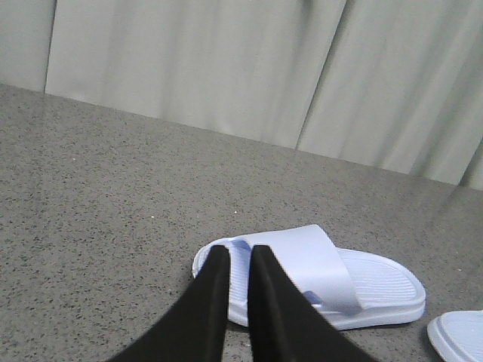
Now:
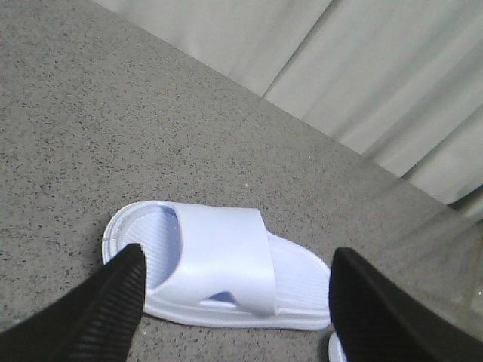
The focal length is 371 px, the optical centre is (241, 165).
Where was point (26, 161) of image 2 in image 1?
[118, 233]
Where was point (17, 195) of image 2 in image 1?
[119, 258]
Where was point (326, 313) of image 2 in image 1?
[415, 302]
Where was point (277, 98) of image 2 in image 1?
[308, 146]
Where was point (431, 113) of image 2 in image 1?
[459, 115]
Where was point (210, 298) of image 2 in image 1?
hidden
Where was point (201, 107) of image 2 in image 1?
[244, 167]
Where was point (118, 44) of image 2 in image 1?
[164, 138]
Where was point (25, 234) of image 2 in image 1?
[132, 284]
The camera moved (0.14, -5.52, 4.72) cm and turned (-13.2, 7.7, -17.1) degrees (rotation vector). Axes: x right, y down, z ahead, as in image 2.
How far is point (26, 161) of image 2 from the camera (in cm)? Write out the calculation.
Match in image 1: (118, 233)
Lens distortion: small
Corrected for the turn = (118, 233) rotated by (13.2, -7.7, 17.1) degrees = (58, 100)
Parallax in y = 100 - 161 = -61 px
Pixels from centre = 100 - 165 = -65 px
Depth = (focal length * move down - pixels from centre * move ahead) / parallax = (371 * (-5.52) - (-65) * 4.72) / (-61) = (-2047.92 - (-306.8)) / (-61) = -1741.12 / (-61) = 28.5 cm
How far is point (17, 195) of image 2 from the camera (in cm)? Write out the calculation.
Match in image 1: (119, 258)
Lens distortion: small
Corrected for the turn = (119, 258) rotated by (13.2, -7.7, 17.1) degrees = (54, 126)
Parallax in y = 126 - 195 = -69 px
Pixels from centre = 126 - 165 = -39 px
Depth = (focal length * move down - pixels from centre * move ahead) / parallax = (371 * (-5.52) - (-39) * 4.72) / (-69) = (-2047.92 - (-184.08)) / (-69) = -1863.84 / (-69) = 27.0 cm
